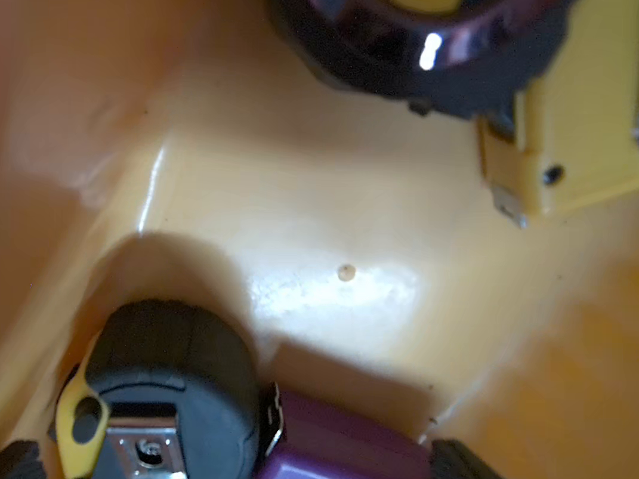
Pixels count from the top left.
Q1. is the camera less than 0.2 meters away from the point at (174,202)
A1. yes

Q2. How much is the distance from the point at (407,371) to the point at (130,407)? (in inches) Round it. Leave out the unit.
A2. 4

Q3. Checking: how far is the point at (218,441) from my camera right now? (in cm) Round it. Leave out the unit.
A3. 11

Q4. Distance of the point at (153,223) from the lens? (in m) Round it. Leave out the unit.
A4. 0.11

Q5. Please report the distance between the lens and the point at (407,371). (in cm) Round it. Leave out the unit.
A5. 16

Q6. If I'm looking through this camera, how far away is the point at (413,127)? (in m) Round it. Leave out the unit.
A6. 0.12

